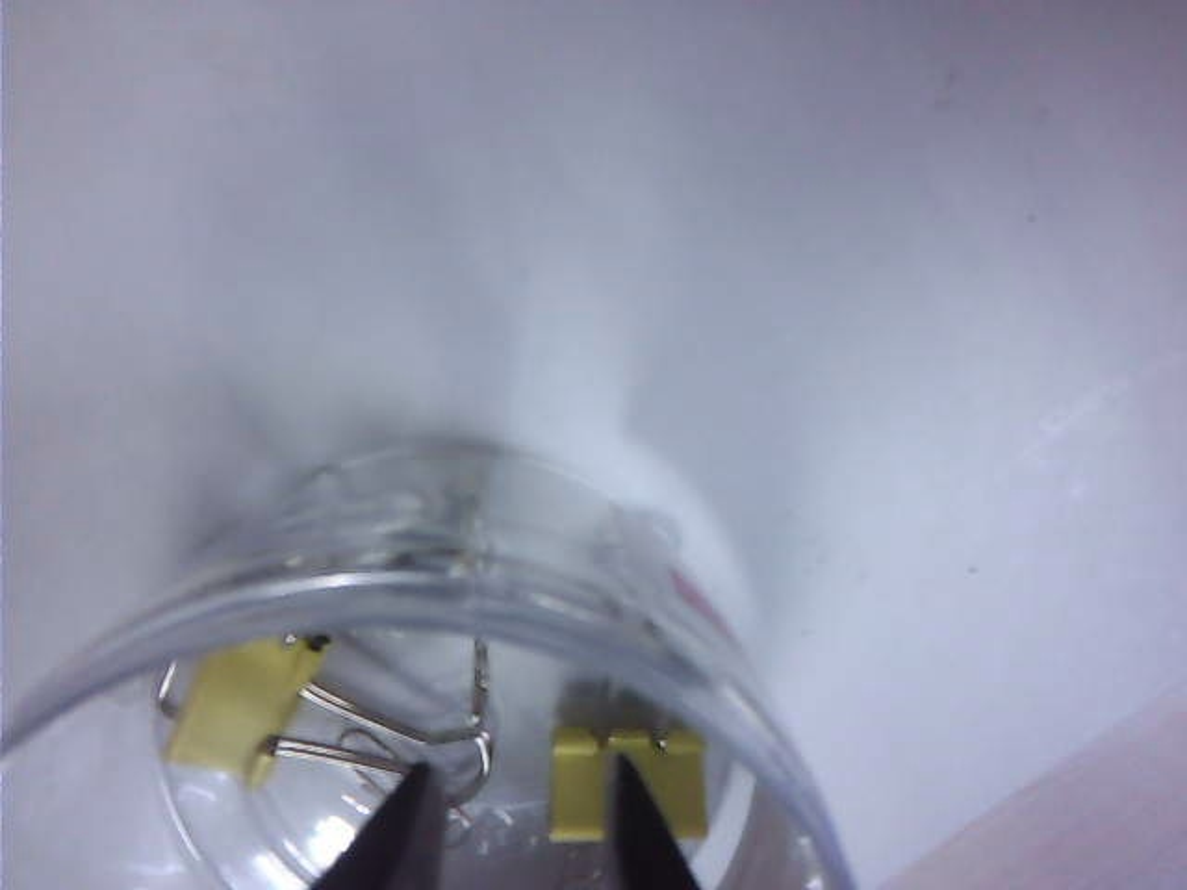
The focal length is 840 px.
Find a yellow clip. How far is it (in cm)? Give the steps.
Location: (242, 703)
Opposite edges: (193, 679), (286, 723)
Span in pixels = √((286 − 193)² + (723 − 679)²) = 103 px
Actual span ≈ 1.6 cm
Distance = focal length × actual span ÷ span in pixels = 840 × 1.6 ÷ 103 = 13.0 cm
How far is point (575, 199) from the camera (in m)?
0.127
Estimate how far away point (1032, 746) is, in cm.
15.3
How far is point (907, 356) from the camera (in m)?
0.136
